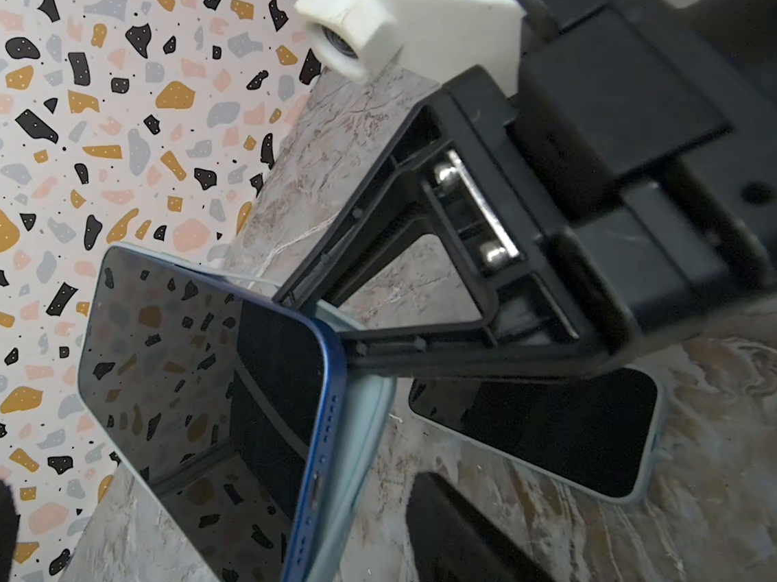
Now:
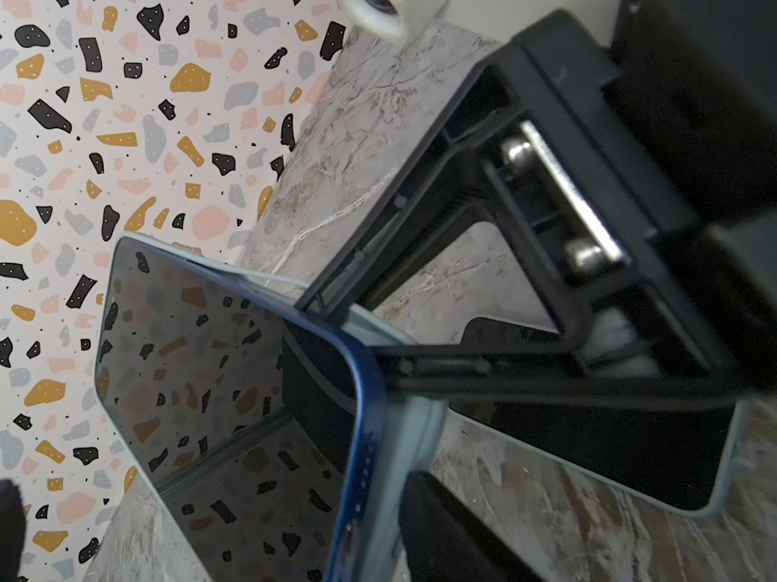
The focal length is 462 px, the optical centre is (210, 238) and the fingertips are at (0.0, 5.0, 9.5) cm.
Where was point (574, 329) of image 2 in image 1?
[487, 303]
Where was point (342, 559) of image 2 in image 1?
[309, 503]
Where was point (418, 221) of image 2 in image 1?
[372, 230]
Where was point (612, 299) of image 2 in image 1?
[515, 289]
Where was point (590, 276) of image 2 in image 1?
[497, 270]
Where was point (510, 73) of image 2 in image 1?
[440, 112]
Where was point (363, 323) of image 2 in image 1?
[328, 315]
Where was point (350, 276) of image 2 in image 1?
[316, 276]
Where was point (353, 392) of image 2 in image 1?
[319, 367]
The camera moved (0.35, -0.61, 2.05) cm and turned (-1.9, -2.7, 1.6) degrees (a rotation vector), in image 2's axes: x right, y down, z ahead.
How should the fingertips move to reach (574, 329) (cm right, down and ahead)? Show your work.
Same point in image 1: (487, 303)
Lens distortion: small
Without the rotation = (487, 303) rotated by (1.9, 2.7, -1.6) degrees = (518, 281)
Parallax in x = 518 − 574 = -56 px
Pixels from centre = 518 − 210 = 308 px
Depth = (focal length × move right − pixels from centre × move ahead) ÷ parallax = (462 × 0.35 − 308 × 2.05) ÷ (-56) = (161.7 − 631.4) ÷ (-56) = -469.7 ÷ (-56) = 8.4 cm
Right of the camera ≈ 6.6 cm
Down from the camera ≈ 1.5 cm
From the fingertips = (right, down, depth) − fingertips = (6.6, 1.5, 8.4) − (0.0, 5.0, 9.5) = (6.6, -3.5, -1.1) cm
Is that point where the fingertips would close? no
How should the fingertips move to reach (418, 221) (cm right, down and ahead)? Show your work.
Same point in image 1: (372, 230)
Lens distortion: small
Without the rotation = (372, 230) rotated by (1.9, 2.7, -1.6) degrees = (397, 209)
Parallax in x = 397 − 418 = -21 px
Pixels from centre = 397 − 210 = 187 px
Depth = (focal length × move right − pixels from centre × move ahead) ÷ parallax = (462 × 0.35 − 187 × 2.05) ÷ (-21) = (161.7 − 383.35) ÷ (-21) = -221.65 ÷ (-21) = 10.6 cm
Right of the camera = (x − centre x) × depth ÷ focal length = (418 − 210) × 10.6 ÷ 462 = 4.8 cm
Down from the camera = (y − centre y) × depth ÷ focal length = (221 − 238) × 10.6 ÷ 462 = -0.4 cm
From the fingertips = (right, down, depth) − fingertips = (4.8, -0.4, 10.6) − (0.0, 5.0, 9.5) = (4.8, -5.4, 1.1) cm
Is that point where the fingertips would close? no
